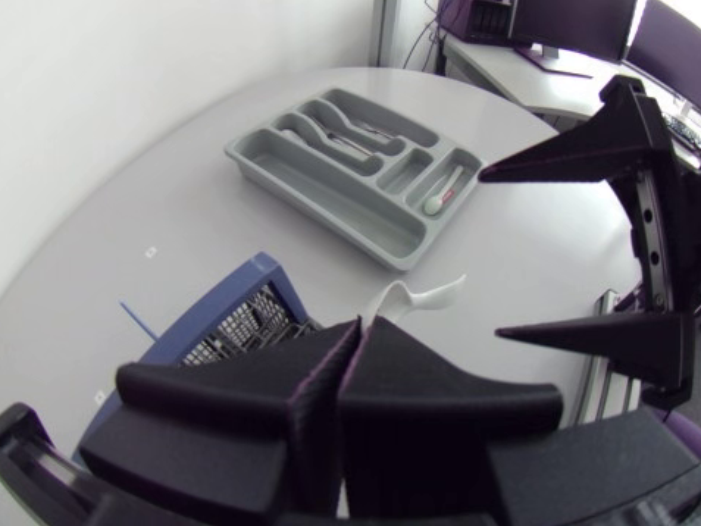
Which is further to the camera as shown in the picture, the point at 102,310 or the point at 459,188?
the point at 459,188

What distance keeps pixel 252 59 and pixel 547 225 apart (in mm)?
795

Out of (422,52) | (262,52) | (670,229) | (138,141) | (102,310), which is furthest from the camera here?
(422,52)

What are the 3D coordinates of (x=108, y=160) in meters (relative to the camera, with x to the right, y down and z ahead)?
(-0.518, -0.198, 0.541)

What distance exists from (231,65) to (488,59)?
845mm

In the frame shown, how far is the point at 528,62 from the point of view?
0.961 m

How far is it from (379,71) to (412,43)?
618mm

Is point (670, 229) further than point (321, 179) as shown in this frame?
No

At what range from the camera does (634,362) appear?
86mm

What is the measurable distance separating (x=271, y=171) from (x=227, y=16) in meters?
0.439

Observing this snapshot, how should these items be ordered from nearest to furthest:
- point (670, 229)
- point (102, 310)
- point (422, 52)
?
point (670, 229)
point (102, 310)
point (422, 52)

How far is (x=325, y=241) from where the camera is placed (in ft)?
1.523

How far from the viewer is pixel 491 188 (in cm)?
53.3

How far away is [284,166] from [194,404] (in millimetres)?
550

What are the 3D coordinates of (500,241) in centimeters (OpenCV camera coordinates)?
(22.5, -3.0, 46.6)

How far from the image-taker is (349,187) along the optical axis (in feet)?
1.601

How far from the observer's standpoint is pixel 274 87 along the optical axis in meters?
0.741

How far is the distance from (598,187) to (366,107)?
0.522m

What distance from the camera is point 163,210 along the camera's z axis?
0.500 m

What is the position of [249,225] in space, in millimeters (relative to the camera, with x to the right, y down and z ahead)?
(-153, -54, 481)

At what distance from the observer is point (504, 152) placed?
60.0 centimetres

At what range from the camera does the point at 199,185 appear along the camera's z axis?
0.532 metres

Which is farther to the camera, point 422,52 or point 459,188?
point 422,52
